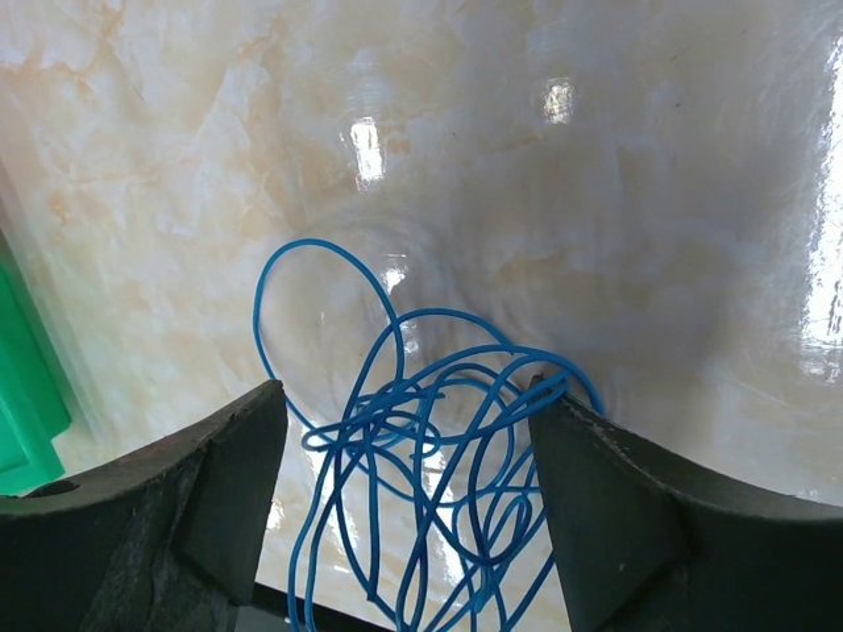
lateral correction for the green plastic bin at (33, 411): left by 19 centimeters
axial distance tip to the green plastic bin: 5 centimeters
